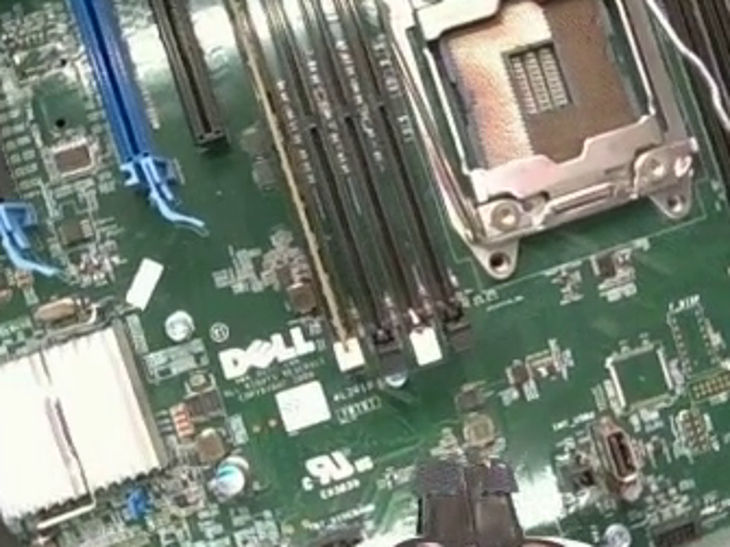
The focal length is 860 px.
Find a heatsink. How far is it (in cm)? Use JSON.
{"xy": [59, 421], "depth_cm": 22.9}
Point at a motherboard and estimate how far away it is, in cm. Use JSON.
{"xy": [360, 55], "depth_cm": 24.9}
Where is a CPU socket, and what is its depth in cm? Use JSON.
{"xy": [530, 57], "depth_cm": 25.3}
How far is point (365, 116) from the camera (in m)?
0.25
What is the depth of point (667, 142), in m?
0.25
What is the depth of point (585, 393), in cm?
25.2
